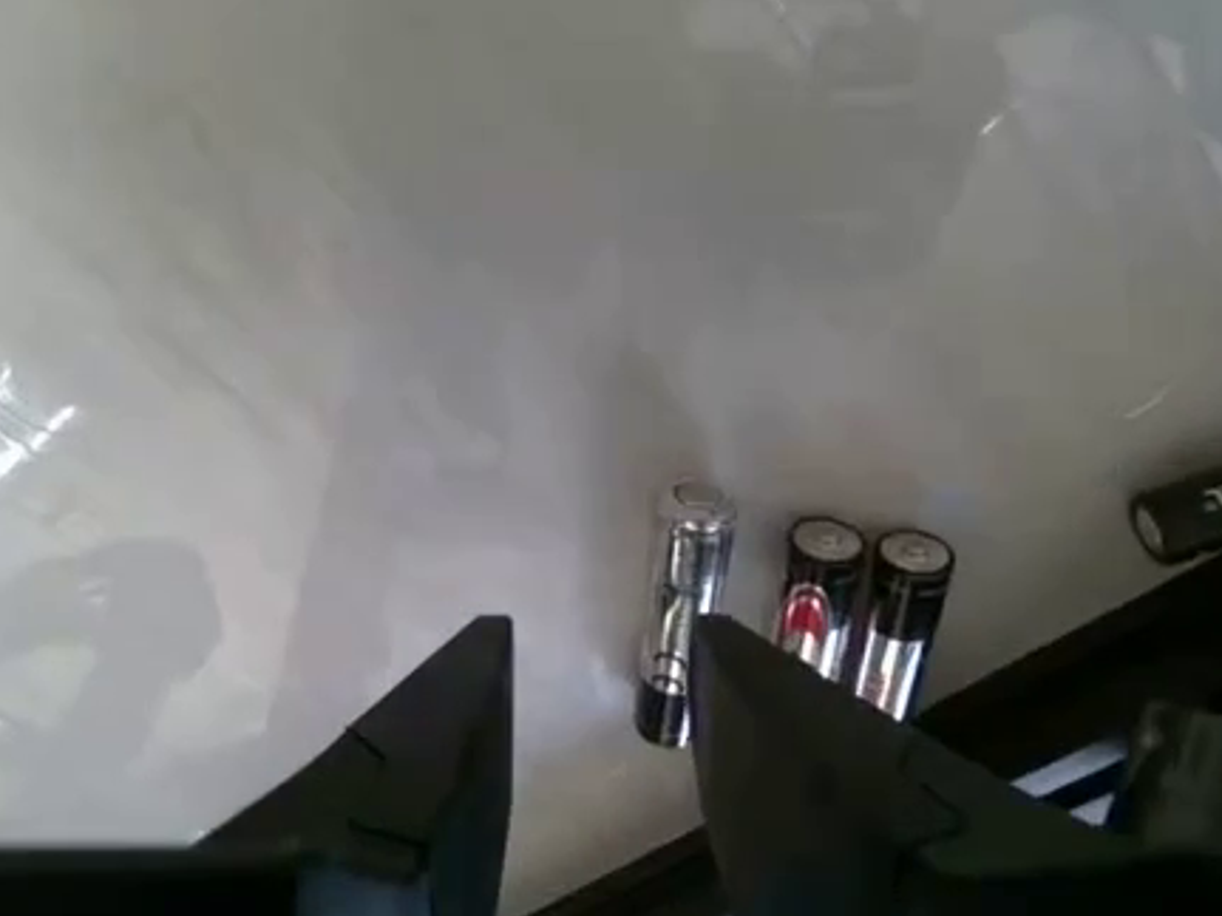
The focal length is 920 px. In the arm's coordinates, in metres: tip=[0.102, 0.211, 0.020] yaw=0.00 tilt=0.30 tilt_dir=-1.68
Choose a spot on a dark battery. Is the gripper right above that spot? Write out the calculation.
Dark battery: at (826, 545)
Spot straight below the gripper: (605, 519)
Gap right in the image ≈ 0.030 m
Gap up in the image ≈ -0.001 m
Image right, in the arm's axes = (cos(yaw), sin(yaw)) = (cos(0.00), sin(0.00)) = (1.000, 0.000)
Image up, in the arm's axes = (-sin(yaw), cos(yaw)) = (0.000, 1.000)
Move = gap right * image right + gap up * image up = 0.030 * (1.000, 0.000) + (-0.001) * (0.000, 1.000) = (0.030, -0.001) m
New position = tip + move = (0.102, 0.211) + (0.030, -0.001) = (0.132, 0.210) m
Distance to move = sqrt(0.030^2 + (-0.001)^2) = 0.030 m
Lined up (within 0.02 m)? 0.030 >= 0.02, so no
